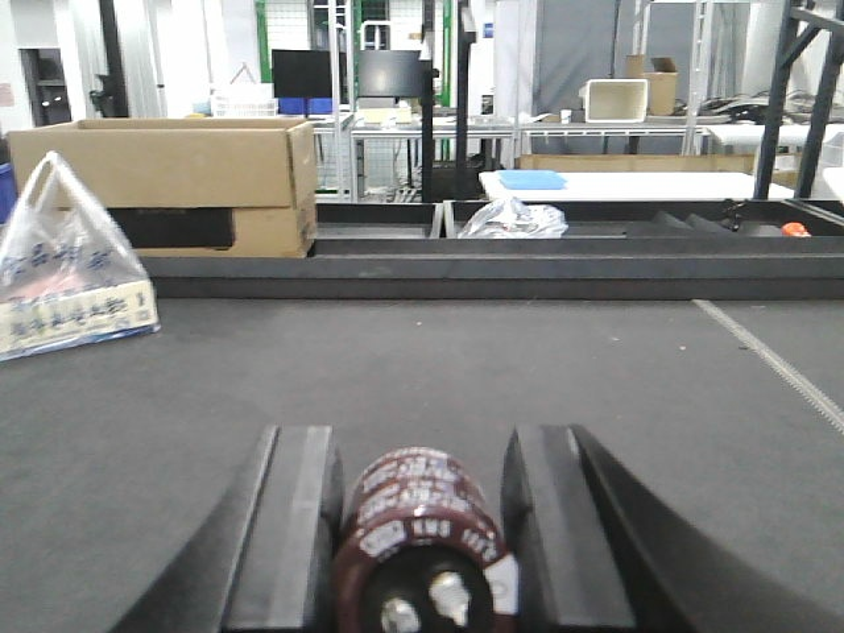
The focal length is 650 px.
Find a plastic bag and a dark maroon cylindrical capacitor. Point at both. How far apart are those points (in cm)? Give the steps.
Plastic bag: at (74, 282), depth ≈ 91.1 cm
Dark maroon cylindrical capacitor: at (423, 563), depth ≈ 9.2 cm
Offset in the image plane ≈ 48.3 cm
Depth offset = 91.1 - 9.2 = 81.9 cm
Straight-line distance = √(offset in the image plane² + depth offset²) = √(48.3² + 81.9²) = 95.1 cm
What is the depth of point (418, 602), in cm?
9.2
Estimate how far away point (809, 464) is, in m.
0.653
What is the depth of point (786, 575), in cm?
51.4
